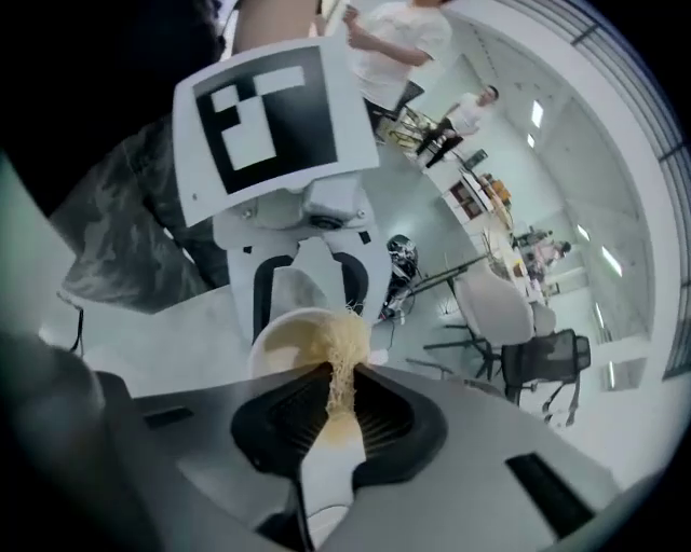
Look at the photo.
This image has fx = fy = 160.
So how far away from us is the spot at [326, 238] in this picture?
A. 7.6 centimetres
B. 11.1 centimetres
B

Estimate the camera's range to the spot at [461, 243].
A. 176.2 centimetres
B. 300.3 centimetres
A

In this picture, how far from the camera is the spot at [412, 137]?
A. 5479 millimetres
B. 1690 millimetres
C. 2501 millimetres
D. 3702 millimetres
C

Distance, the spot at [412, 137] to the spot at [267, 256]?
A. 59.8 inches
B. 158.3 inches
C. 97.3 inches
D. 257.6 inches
B

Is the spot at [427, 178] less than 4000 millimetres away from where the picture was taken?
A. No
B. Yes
B

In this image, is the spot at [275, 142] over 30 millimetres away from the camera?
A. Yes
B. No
A

